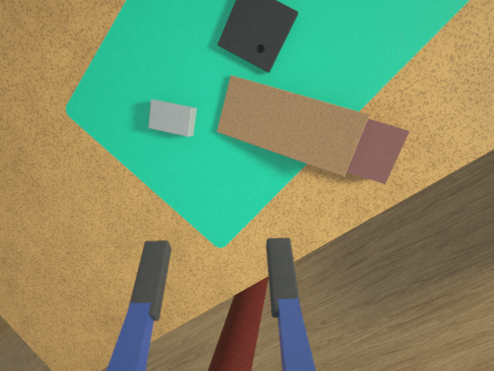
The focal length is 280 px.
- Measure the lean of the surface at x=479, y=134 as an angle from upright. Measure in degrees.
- approx. 90°
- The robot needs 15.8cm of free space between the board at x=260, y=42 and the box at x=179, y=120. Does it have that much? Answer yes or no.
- no
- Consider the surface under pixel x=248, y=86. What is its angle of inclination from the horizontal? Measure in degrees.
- approx. 11°
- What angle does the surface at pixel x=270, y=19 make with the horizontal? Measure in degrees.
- approx. 0°
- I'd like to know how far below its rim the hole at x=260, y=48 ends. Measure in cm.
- approx. 0.5cm
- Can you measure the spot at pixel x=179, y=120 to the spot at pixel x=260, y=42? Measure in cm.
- approx. 13.8cm
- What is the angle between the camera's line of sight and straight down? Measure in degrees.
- approx. 19°
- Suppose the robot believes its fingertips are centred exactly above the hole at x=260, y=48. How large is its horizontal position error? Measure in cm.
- approx. 12.2cm
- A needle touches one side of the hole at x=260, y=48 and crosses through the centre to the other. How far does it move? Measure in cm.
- approx. 1.0cm
